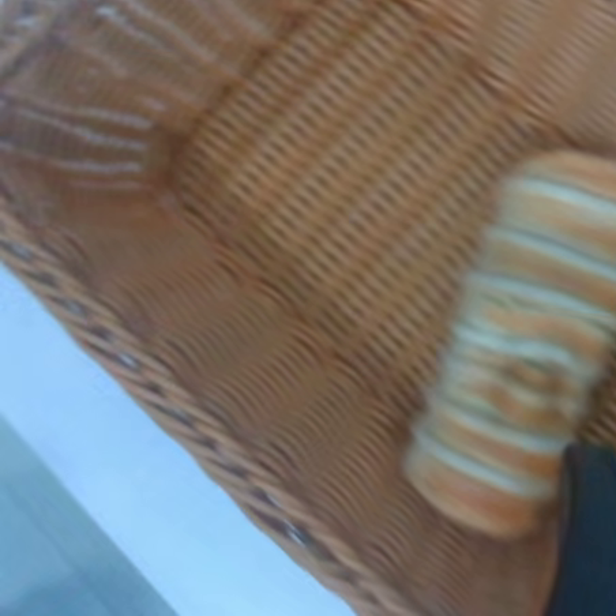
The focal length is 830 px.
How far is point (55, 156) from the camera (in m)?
0.312
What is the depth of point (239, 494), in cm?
27.3
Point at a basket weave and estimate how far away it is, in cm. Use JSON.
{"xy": [259, 153], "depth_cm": 34.8}
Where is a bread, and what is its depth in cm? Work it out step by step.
Location: (555, 282)
Endpoints: (455, 520), (606, 161)
Size in pixels = sqrt((606 - 455)^2 + (520 - 161)^2) = 389 px
Real size ≈ 14.1 cm
Distance = focal length * real size / size in pixels = 830 * 14.1 / 389 = 30.1 cm
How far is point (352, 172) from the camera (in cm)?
34.4
